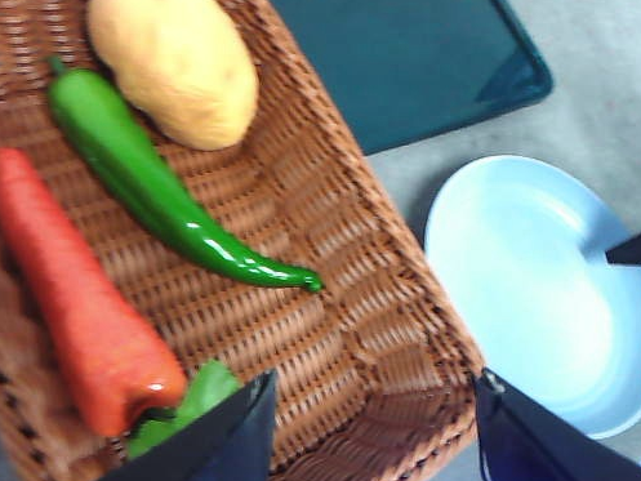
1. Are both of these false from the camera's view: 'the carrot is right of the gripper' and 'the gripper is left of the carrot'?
Yes
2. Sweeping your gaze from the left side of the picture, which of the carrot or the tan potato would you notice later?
The tan potato
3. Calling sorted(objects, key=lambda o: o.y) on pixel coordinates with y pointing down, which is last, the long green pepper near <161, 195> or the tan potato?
The long green pepper
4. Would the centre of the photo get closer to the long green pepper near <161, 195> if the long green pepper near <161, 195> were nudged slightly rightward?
Yes
